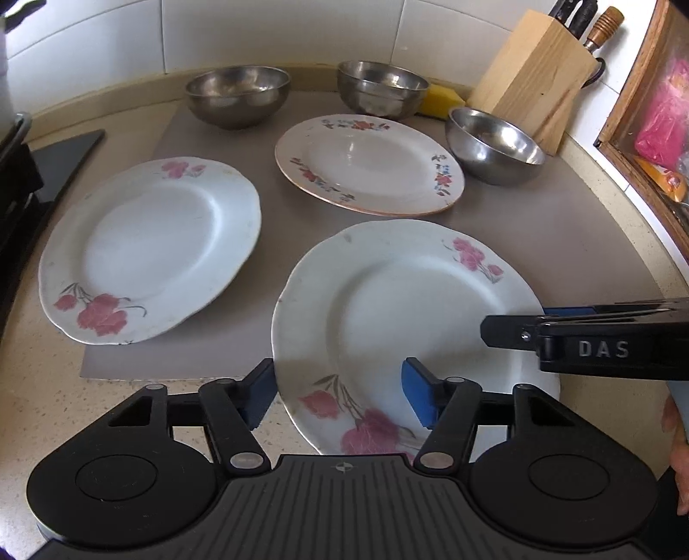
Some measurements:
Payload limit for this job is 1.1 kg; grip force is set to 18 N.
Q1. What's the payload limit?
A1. 1.1 kg

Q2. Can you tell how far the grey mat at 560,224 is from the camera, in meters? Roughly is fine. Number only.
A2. 0.29

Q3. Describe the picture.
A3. A black gripper with blue pads is over a kitchen counter holding floral plates, metal bowls and a wooden knife block on a grey mat.

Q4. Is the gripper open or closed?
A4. The gripper is open.

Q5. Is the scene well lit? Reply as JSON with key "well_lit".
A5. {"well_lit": true}

